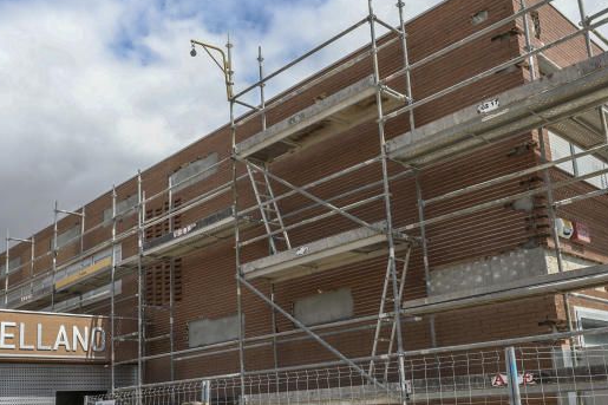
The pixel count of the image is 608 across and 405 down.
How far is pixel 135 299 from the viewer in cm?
1695

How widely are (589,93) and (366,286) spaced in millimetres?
4813

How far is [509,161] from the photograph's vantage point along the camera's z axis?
993 cm

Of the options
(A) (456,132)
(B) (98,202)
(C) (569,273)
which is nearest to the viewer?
(C) (569,273)

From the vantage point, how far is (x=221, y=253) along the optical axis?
48.6ft

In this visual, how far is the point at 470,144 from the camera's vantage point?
9642 millimetres

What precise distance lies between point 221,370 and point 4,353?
4.59 m

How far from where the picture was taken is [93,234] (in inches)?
807

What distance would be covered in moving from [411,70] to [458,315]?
4.49 metres

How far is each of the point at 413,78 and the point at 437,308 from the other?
182 inches

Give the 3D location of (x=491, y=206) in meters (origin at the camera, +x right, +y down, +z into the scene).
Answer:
(2.71, 0.07, 9.59)

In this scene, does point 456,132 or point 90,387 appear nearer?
point 456,132

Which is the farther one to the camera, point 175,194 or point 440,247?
point 175,194

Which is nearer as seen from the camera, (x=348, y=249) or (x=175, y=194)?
(x=348, y=249)

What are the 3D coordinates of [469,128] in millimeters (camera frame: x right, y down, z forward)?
(2217, -976, 9035)

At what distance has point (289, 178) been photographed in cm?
1354

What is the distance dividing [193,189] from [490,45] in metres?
8.41

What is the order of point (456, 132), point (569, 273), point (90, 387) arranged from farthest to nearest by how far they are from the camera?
point (90, 387), point (456, 132), point (569, 273)

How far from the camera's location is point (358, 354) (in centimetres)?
1118

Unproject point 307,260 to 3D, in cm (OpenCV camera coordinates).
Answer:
(5, 98, 1093)

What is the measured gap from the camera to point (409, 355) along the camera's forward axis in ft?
31.0

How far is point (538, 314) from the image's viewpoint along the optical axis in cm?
900

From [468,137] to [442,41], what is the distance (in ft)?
8.98
